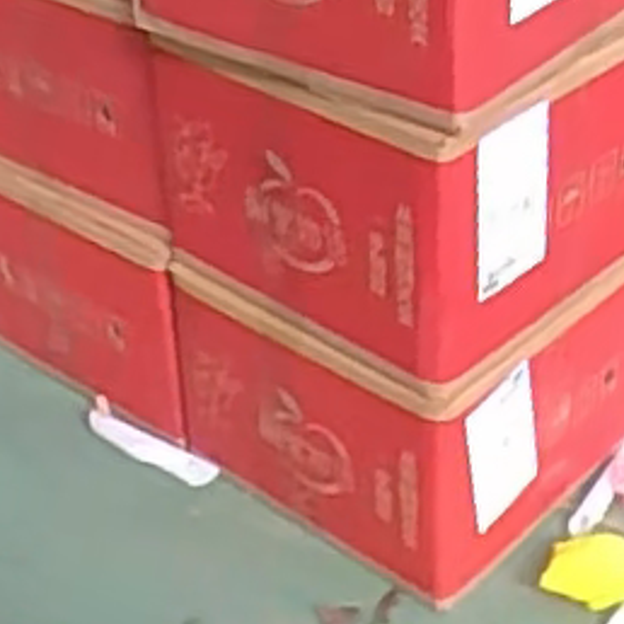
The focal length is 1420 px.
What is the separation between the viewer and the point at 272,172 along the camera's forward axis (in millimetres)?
1035

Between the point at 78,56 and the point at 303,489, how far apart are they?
15.74 inches

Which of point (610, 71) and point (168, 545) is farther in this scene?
point (168, 545)

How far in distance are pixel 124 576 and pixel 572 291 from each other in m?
0.442

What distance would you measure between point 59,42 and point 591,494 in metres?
0.586

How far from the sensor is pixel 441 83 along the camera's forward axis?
0.872m

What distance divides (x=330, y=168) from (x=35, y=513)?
0.513m

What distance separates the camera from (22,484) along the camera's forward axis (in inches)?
53.82

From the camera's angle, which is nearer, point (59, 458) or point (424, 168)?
point (424, 168)

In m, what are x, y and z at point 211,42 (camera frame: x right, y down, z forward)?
(-0.072, -0.191, 1.004)

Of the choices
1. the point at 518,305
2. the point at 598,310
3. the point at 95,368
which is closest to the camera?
the point at 518,305

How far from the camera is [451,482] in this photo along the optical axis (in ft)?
3.567

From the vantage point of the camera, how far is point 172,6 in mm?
1029

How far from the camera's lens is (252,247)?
1090mm

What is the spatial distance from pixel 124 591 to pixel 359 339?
0.317 meters

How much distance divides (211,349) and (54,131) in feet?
0.781

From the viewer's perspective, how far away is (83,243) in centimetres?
127.9

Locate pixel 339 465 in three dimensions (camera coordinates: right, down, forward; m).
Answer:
(0.022, 0.120, 1.136)

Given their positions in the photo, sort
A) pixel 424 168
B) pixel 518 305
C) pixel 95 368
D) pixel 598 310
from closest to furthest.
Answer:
pixel 424 168
pixel 518 305
pixel 598 310
pixel 95 368

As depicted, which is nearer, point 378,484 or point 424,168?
point 424,168

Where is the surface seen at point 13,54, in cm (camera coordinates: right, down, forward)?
(-25.8, -22.3, 123.3)

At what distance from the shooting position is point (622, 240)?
1.110 meters

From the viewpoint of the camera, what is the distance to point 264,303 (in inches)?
43.97
